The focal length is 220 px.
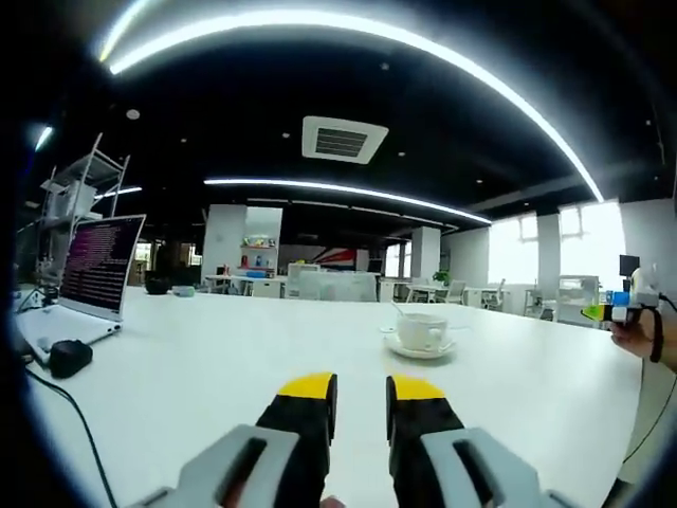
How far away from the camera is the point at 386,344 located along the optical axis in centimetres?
44.3

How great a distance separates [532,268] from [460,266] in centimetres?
222.0

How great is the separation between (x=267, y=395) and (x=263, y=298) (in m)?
0.837

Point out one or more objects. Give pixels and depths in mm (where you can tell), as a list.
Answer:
- mouse [70, 357]
- white coffee cup [422, 330]: 361 mm
- open laptop [94, 271]
- white table [212, 372]: 237 mm
- cable [84, 422]
- spoon [400, 312]

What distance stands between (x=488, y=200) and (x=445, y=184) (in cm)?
122.1

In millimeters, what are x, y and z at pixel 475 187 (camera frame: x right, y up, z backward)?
(2168, 1569, -3431)

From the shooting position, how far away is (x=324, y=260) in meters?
5.107

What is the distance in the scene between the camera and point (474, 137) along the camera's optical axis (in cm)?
205.6

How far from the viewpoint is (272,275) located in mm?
3643

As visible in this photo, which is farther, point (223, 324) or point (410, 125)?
point (410, 125)

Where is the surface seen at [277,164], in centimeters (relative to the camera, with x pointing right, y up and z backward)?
(-123.1, 172.0, -305.2)

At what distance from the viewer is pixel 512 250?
167.23 inches

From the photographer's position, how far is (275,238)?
3.886 meters

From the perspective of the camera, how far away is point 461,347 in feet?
1.401

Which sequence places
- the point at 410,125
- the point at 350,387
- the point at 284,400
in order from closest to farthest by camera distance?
1. the point at 284,400
2. the point at 350,387
3. the point at 410,125

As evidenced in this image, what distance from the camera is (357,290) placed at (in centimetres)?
126.6

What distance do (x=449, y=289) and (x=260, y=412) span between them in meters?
4.017

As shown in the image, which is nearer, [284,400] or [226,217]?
[284,400]
